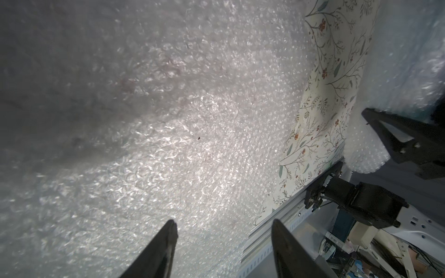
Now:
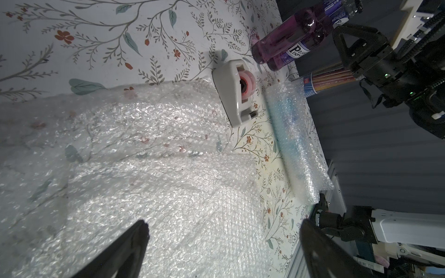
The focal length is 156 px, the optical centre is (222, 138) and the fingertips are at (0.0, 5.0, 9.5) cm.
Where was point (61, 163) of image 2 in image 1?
out of view
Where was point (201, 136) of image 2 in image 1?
out of view
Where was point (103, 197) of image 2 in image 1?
out of view
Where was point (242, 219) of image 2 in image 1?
[273, 116]
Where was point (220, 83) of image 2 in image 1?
out of view
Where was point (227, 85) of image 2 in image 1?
out of view
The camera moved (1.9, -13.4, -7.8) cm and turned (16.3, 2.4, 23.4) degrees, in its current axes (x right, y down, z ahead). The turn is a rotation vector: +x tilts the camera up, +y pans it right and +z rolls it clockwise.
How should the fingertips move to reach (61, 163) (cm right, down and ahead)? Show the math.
Same point in image 1: out of view, so can't triangulate
Estimated depth ≈ 15.8 cm
Right of the camera ≈ -16.4 cm
Down from the camera ≈ 2.4 cm
Offset = (right, down, depth) − fingertips = (-16.4, 2.4, 15.8) − (0.0, 5.0, 9.5) = (-16.4, -2.6, 6.3) cm
Between the fingers? no
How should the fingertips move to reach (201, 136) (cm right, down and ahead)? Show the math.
Same point in image 1: out of view, so can't triangulate
Estimated depth ≈ 27.4 cm
Right of the camera = (x − centre x) × depth ÷ focal length = (201 − 222) × 27.4 ÷ 156 = -3.7 cm
Down from the camera = (y − centre y) × depth ÷ focal length = (136 − 138) × 27.4 ÷ 156 = -0.4 cm
Offset = (right, down, depth) − fingertips = (-3.7, -0.4, 27.4) − (0.0, 5.0, 9.5) = (-3.7, -5.4, 17.9) cm
Between the fingers? no
